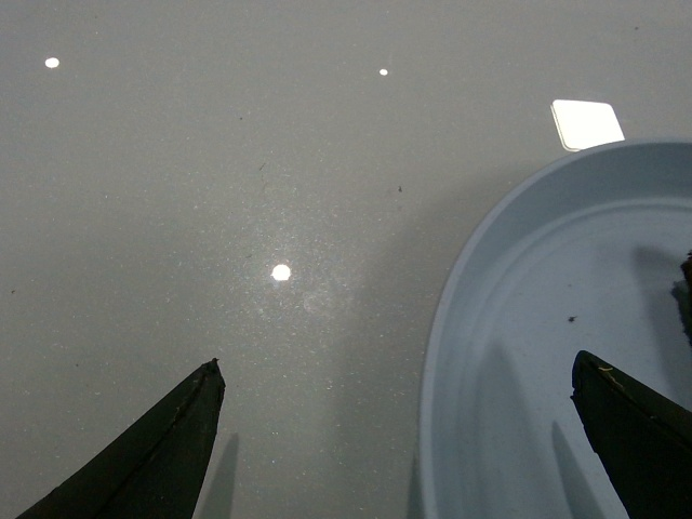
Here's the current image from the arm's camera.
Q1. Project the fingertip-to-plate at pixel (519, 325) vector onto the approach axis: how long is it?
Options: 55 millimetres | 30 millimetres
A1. 30 millimetres

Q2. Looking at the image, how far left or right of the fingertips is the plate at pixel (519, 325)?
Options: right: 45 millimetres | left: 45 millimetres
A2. right: 45 millimetres

